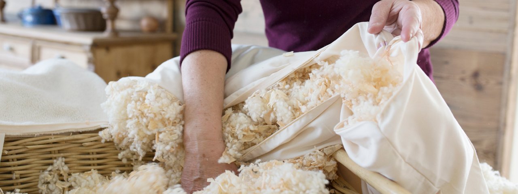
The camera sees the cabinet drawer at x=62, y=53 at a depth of 240 cm.
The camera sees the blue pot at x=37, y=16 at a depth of 269 cm.
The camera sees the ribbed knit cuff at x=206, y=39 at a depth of 118 cm.
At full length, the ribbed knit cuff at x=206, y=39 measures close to 11 cm.
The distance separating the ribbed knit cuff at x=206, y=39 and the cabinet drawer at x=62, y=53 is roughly 144 cm.
